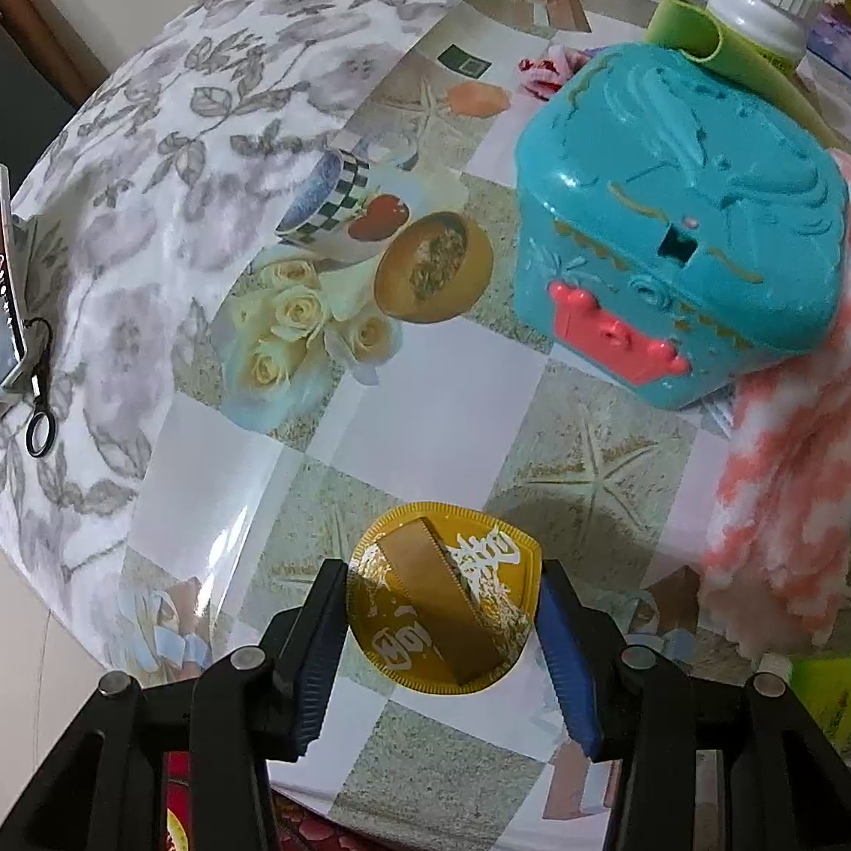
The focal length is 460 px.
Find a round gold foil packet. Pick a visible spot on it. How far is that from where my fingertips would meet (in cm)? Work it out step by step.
Where the fingertips would meet: pixel (436, 573), depth ≈ 13.1 cm
Round gold foil packet: pixel (441, 579), depth ≈ 11.0 cm
Ahead = object depth − fingertip depth = 11.0 − 13.1 = -2.1 cm
Right of the fingertips ≈ 0.1 cm
Down from the fingertips ≈ -0.4 cm
Distance = √(ahead² + right² + down²) = √((-2.1)² + 0.1² + (-0.4)²) = 2.1 cm
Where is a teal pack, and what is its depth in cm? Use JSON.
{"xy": [683, 214], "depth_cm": 7.0}
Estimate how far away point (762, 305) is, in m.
0.069
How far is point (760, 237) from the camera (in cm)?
6.8
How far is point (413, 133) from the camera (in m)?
0.172
